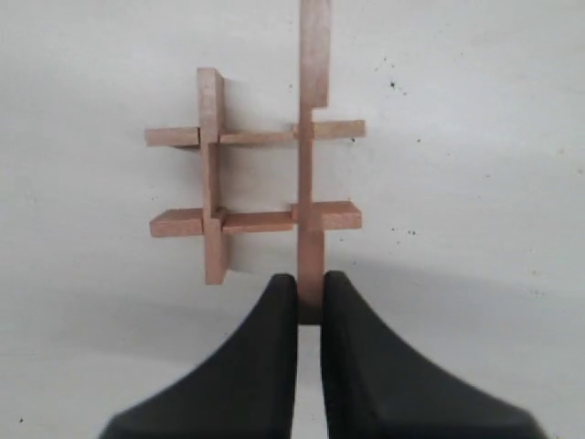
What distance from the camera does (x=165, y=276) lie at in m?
0.185

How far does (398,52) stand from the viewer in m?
0.173

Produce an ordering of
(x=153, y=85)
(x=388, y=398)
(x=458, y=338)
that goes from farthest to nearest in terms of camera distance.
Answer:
(x=458, y=338), (x=153, y=85), (x=388, y=398)

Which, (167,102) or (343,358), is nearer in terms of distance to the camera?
(343,358)

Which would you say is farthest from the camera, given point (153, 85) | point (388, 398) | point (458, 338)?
point (458, 338)

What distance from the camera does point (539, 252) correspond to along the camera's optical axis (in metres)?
0.190

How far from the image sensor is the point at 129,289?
0.186m

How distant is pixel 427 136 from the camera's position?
0.179 m

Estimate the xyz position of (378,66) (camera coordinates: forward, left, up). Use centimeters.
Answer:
(17.4, -3.4, 5.2)

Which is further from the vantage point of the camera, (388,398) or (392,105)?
(392,105)

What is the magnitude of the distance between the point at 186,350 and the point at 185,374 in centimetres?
1.1

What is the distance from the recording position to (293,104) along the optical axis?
0.175 metres

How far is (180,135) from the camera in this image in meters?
0.157

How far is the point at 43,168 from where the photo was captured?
17.6 centimetres

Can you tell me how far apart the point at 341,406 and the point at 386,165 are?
0.119 meters

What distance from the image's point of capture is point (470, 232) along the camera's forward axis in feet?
0.613

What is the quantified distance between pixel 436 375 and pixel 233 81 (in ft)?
0.439

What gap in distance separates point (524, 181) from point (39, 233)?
195mm

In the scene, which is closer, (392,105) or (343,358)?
(343,358)

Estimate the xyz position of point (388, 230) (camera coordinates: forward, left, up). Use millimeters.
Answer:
(185, -40, -12)

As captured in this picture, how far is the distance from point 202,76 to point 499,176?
122mm

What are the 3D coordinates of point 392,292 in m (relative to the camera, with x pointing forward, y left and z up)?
(0.190, -0.043, -0.038)

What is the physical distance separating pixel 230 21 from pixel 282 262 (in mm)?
96
